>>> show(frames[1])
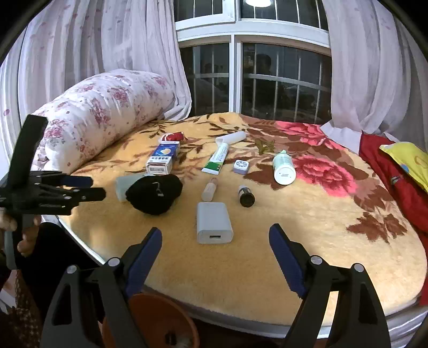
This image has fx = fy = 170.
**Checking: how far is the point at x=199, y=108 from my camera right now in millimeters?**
~843 millimetres.

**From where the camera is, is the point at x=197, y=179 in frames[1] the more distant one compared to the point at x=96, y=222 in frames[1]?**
Yes.

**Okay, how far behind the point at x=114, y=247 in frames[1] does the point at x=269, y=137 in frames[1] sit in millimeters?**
~342 millimetres.

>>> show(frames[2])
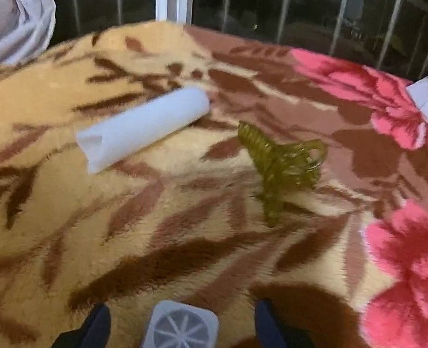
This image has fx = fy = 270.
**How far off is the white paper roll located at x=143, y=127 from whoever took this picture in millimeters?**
~181 millimetres.

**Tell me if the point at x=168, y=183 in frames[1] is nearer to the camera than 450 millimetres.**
Yes.

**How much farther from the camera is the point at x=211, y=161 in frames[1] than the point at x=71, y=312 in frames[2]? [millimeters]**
266 millimetres.

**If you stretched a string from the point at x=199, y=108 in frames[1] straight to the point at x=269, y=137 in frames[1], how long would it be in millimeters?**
~499 millimetres.

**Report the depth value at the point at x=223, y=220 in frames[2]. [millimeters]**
~155 millimetres.

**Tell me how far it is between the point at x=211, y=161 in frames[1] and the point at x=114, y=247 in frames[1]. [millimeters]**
~268 millimetres.

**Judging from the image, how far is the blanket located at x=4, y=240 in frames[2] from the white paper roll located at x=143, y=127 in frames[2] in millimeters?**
~117 millimetres.

